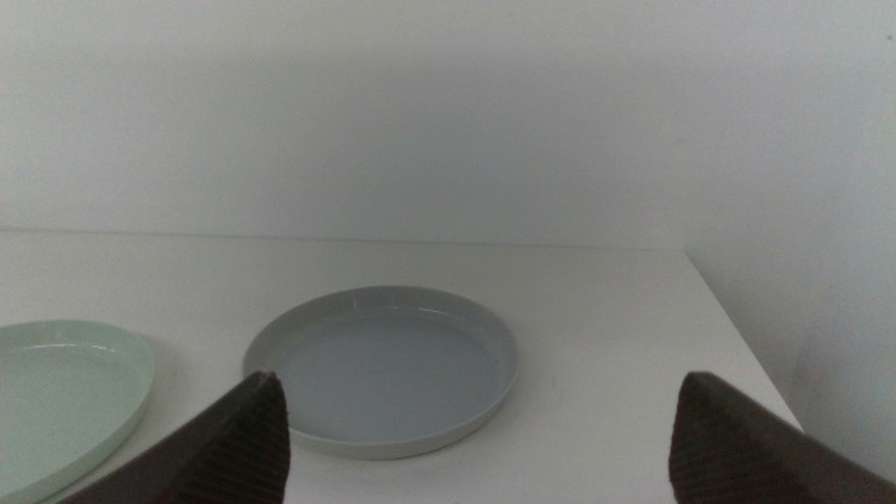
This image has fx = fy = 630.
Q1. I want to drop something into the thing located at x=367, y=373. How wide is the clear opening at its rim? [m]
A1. 0.172

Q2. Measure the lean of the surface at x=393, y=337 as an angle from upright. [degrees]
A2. 90

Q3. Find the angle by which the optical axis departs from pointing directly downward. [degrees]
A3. 66

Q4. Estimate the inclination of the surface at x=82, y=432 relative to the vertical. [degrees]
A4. 89

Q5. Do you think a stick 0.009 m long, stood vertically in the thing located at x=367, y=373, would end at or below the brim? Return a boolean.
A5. True

